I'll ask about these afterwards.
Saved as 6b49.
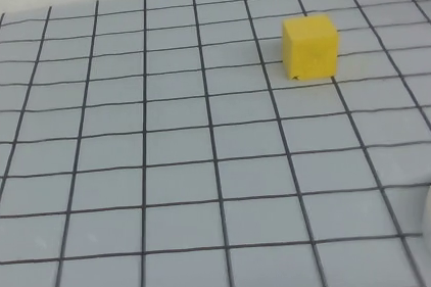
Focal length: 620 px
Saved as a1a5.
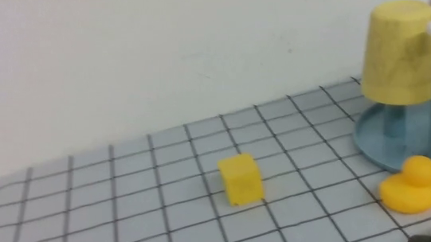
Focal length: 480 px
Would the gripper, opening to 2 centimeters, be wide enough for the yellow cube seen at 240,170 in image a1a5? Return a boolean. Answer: false
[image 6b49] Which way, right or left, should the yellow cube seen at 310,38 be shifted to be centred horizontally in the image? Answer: left
